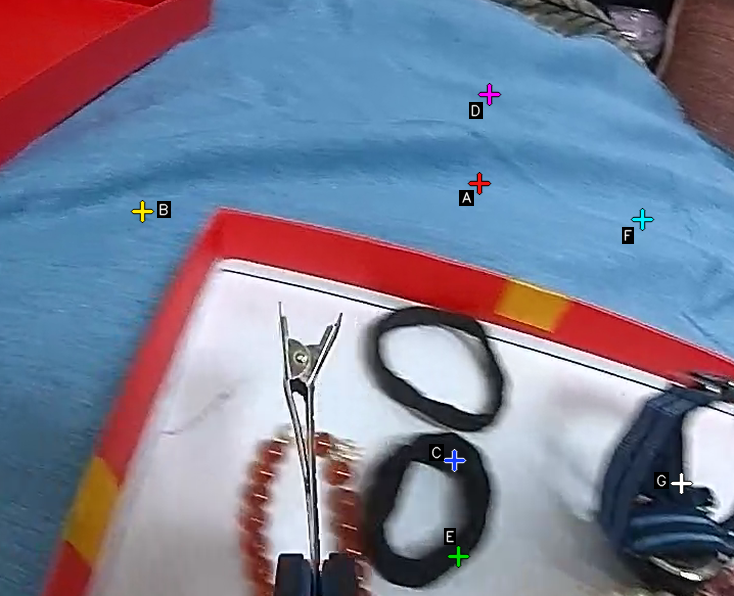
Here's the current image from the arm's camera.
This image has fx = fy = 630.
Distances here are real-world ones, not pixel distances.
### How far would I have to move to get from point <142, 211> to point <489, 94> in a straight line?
9.8 inches.

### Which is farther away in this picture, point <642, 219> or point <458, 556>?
Point <642, 219>.

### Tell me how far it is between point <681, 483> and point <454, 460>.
3.0 inches.

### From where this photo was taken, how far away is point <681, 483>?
7.0 inches.

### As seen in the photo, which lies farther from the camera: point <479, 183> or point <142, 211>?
Point <479, 183>.

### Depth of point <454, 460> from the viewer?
7.6 inches.

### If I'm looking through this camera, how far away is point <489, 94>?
15.7 inches.

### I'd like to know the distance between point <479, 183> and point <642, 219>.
4.3 inches.

